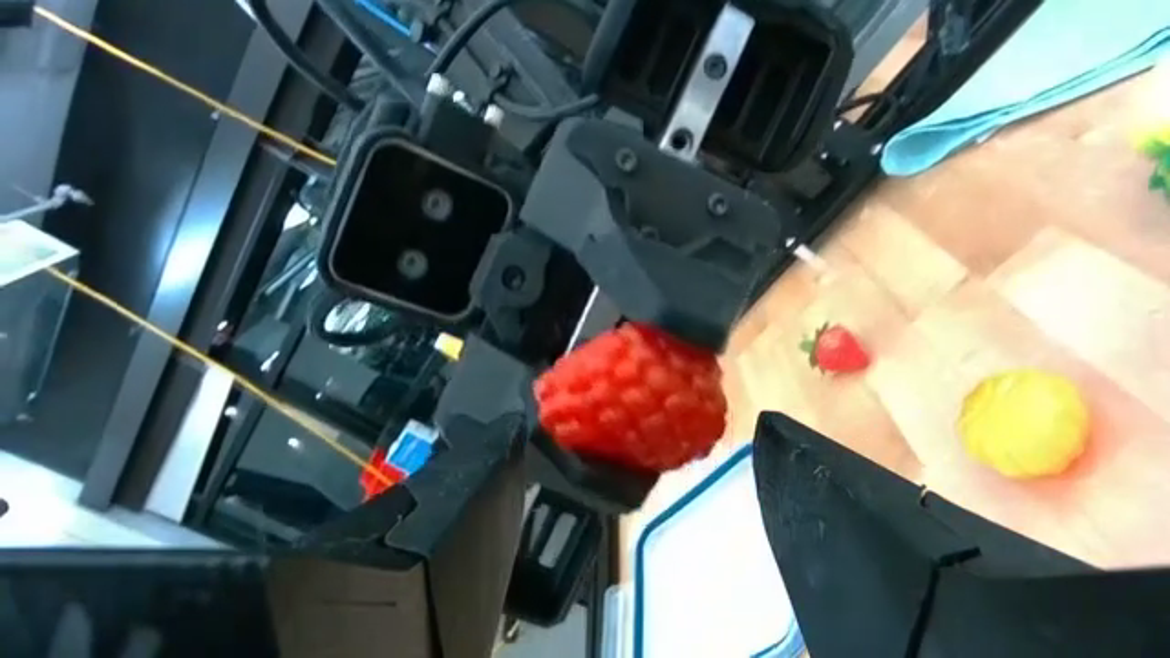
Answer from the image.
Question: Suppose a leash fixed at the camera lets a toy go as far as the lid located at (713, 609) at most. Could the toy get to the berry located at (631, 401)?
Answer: Yes

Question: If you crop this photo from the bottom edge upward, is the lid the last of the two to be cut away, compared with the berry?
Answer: No

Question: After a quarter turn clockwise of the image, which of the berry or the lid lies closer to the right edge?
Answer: The berry

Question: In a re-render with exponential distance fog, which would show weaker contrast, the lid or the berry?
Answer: The lid

